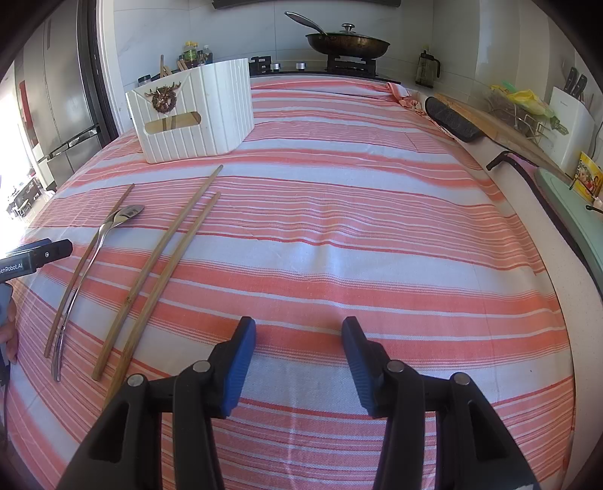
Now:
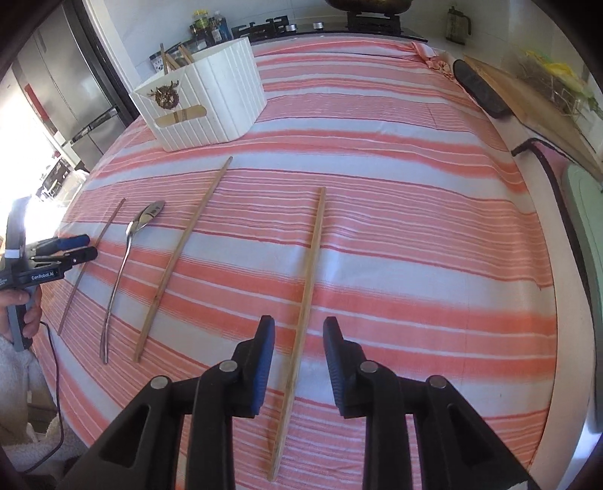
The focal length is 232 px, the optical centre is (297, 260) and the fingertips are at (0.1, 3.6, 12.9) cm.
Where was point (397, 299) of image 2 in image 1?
[417, 290]
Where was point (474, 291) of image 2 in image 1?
[483, 279]
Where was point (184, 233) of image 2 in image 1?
[166, 233]
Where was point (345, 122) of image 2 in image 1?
[334, 144]
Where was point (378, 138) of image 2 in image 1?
[368, 158]
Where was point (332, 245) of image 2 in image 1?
[340, 242]
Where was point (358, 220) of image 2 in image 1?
[361, 221]
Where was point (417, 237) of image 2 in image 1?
[421, 235]
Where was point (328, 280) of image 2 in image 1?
[341, 276]
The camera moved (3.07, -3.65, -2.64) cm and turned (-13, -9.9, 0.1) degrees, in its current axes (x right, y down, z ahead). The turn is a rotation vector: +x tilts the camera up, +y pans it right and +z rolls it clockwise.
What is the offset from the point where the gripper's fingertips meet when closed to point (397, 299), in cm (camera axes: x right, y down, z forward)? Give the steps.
Same point in image 1: (417, 290)
Lens distortion: significant, but it mostly cancels in the depth
Corrected for the turn = (417, 290) rotated by (13, 9.9, -0.1) degrees = (473, 237)
Shift in x = 473 - 397 = 76 px
Pixels from centre = 473 - 297 = 176 px
Depth = (focal length * move right - pixels from centre * move ahead) / shift = (232 * 3.07 - 176 * (-2.64)) / 76 = (712.24 - (-464.64)) / 76 = 1176.88 / 76 = 15.5 cm
Right of the camera ~ 7.3 cm
Down from the camera ~ 2.8 cm
From the fingertips = (right, down, depth) - fingertips = (7.3, 2.8, 15.5) - (0.1, 3.6, 12.9) = (7.2, -0.8, 2.6) cm
Would the fingertips close on that exact spot? no
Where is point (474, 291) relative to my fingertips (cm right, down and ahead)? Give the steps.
Same point in image 1: (483, 279)
Lens distortion: too large to triangulate
Depth ~ 13.5 cm
Right of the camera ~ 13.2 cm
Down from the camera ~ 2.3 cm
From the fingertips = (right, down, depth) - fingertips = (13.2, 2.3, 13.5) - (0.1, 3.6, 12.9) = (13.1, -1.3, 0.6) cm
Would the fingertips close on that exact spot? no
